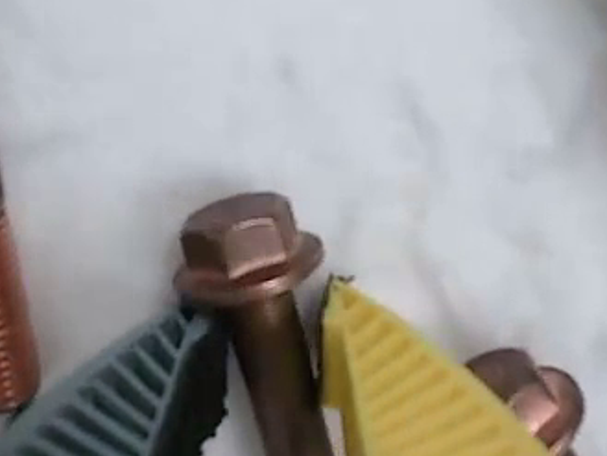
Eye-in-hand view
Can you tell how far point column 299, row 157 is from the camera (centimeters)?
11.7

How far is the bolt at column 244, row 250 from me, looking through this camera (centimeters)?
10.5

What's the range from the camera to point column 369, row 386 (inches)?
4.0

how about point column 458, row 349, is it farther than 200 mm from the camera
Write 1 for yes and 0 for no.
0

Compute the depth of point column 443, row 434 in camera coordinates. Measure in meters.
0.094

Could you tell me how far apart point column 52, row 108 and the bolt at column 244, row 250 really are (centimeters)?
3.5

